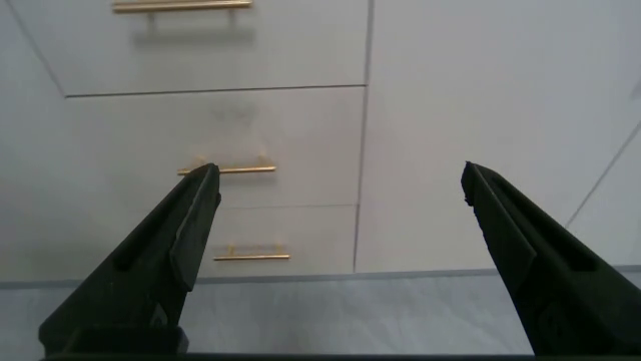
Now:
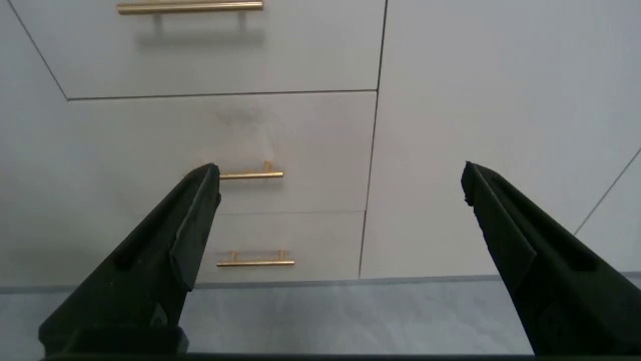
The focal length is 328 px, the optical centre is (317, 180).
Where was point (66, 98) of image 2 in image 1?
[64, 95]
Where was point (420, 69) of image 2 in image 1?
[406, 64]
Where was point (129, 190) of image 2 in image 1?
[127, 185]
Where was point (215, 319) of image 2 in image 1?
[214, 314]
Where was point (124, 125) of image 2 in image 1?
[121, 122]
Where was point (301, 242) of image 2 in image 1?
[297, 236]
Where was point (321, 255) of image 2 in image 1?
[316, 249]
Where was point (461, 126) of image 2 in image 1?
[449, 121]
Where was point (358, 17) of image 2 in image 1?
[344, 14]
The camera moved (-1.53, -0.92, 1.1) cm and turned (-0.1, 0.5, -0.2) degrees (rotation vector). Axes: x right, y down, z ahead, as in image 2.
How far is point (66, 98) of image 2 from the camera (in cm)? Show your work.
In image 1: (64, 95)
Lens distortion: small
Without the rotation = (64, 95) rotated by (0.1, -0.5, 0.2) degrees = (60, 93)
Disparity in x = 60 - 66 = -6 px, too small to triangulate
Depth ≈ 41.2 cm
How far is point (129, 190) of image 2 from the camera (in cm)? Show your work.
In image 1: (127, 185)
Lens distortion: small
Without the rotation = (127, 185) rotated by (0.1, -0.5, 0.2) degrees = (123, 184)
Disparity in x = 123 - 129 = -6 px, too small to triangulate
Depth ≈ 52.9 cm
